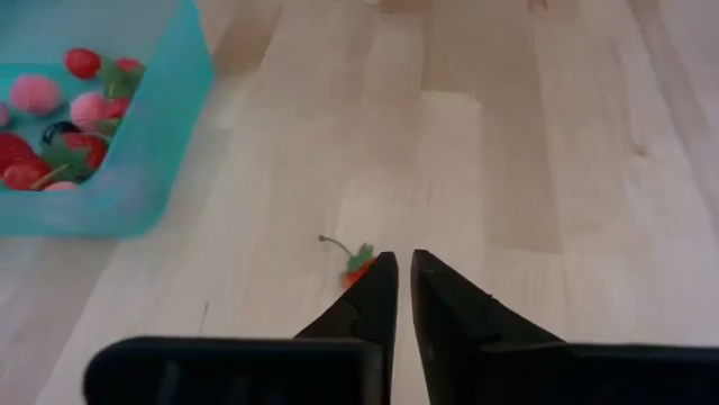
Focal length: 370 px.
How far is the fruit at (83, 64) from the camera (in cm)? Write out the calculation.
Real size ≈ 2.6 cm
Edges: (83, 48), (83, 79)
Apparent size = 79 - 48 = 31 px
Distance = focal length × real size / apparent size = 370 × 2.6 / 31 = 31.0 cm
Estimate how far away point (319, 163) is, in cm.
26.1
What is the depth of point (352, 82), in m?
0.30
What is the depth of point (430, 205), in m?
0.24
